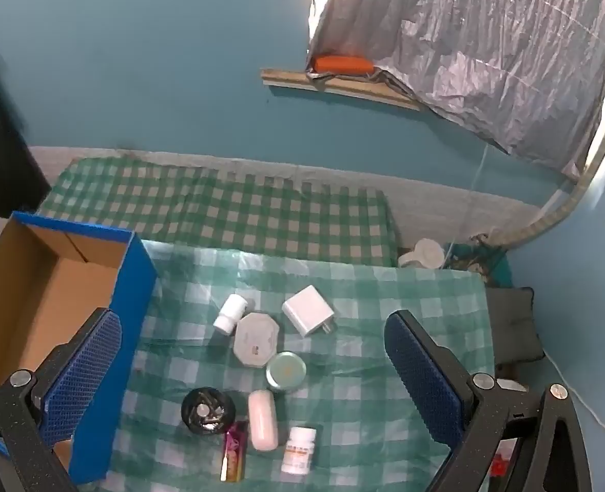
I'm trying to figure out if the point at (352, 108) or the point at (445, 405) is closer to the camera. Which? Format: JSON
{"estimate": "point at (445, 405)"}
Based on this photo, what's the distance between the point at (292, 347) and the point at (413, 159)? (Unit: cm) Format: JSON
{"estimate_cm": 73.9}
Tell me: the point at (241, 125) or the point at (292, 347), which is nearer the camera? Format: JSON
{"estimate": "point at (292, 347)"}
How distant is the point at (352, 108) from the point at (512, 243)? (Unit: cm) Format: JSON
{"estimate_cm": 95.0}
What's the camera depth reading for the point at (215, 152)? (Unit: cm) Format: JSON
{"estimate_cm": 94.6}
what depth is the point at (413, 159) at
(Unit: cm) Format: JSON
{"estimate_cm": 91.3}
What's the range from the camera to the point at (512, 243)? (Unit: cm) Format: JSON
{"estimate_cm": 116.7}
